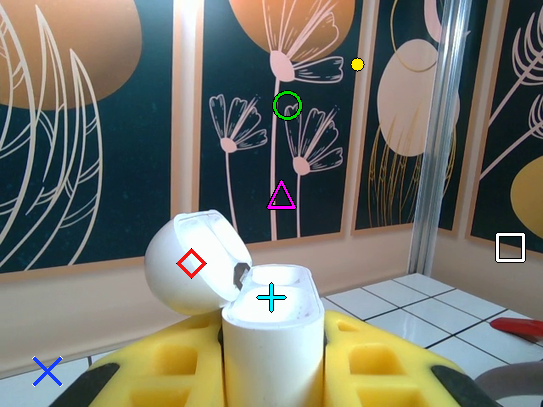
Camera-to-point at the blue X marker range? 39.7cm
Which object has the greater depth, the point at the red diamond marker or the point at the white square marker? The point at the white square marker
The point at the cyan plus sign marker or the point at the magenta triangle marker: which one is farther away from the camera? The point at the magenta triangle marker
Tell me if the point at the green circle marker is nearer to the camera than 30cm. No
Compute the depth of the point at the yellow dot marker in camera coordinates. 63.6cm
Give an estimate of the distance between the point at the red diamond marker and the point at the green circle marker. 52.7cm
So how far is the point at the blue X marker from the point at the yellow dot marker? 68.1cm
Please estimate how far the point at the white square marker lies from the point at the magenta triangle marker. 49.8cm
